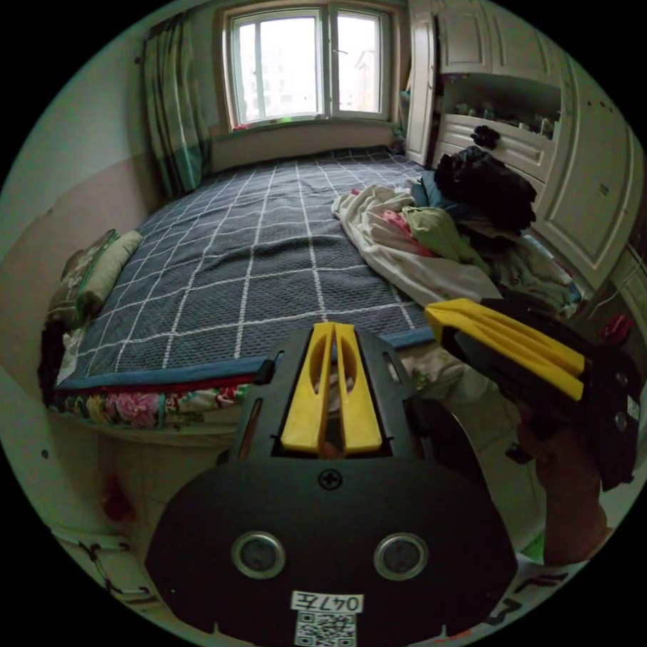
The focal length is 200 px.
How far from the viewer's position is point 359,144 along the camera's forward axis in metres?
1.52

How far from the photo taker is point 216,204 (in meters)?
0.95

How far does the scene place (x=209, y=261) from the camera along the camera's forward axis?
584mm

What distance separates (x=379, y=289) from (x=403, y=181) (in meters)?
1.06

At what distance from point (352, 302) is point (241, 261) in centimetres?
36.8

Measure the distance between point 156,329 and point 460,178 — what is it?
2.855 ft

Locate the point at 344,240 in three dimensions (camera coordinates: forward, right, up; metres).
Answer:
(0.627, 0.067, 0.273)

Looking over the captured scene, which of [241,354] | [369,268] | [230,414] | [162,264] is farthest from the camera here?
[162,264]

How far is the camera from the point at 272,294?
485 mm

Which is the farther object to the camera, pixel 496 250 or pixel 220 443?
pixel 496 250

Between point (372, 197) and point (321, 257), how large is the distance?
0.38 meters

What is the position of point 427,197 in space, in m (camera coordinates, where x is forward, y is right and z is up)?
(0.507, 0.321, 0.397)

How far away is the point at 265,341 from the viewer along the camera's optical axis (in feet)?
1.30

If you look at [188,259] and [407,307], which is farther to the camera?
[188,259]

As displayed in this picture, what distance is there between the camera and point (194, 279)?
526 millimetres

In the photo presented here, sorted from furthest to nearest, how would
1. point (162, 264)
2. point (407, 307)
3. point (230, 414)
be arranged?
point (162, 264), point (407, 307), point (230, 414)

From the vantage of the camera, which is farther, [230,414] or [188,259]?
[188,259]

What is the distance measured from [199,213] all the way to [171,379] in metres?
1.00

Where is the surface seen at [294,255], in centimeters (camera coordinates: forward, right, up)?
(58.1, -8.7, 20.3)

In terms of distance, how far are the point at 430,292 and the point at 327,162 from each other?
170.8 centimetres

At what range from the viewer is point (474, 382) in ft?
1.16

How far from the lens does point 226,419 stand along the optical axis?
0.33 m

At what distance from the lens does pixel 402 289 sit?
0.47m
